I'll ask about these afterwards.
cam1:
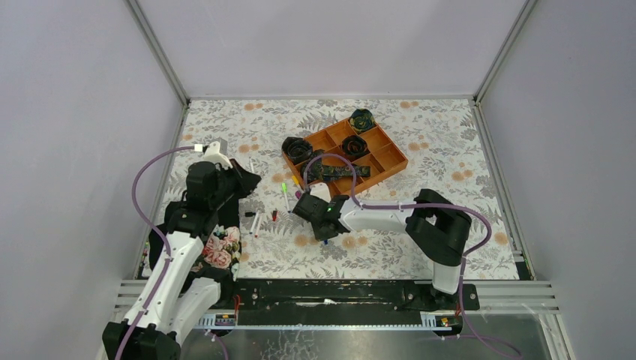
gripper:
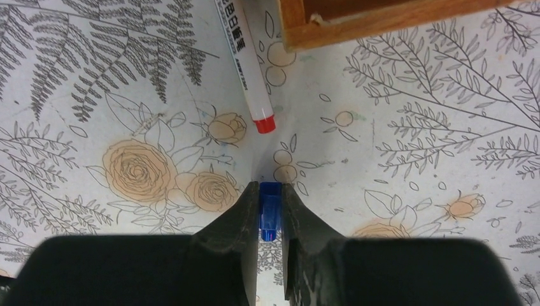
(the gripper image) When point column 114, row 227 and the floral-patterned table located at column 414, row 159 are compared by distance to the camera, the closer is the floral-patterned table located at column 414, row 159.
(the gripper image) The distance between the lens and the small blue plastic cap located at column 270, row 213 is 145 millimeters.
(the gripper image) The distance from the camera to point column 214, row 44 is 122 millimeters.
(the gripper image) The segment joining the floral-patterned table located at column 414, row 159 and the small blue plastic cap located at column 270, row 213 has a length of 81 millimeters.
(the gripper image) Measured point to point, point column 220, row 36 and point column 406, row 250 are 114 millimeters apart.
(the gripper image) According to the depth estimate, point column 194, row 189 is 155 millimeters from the camera.
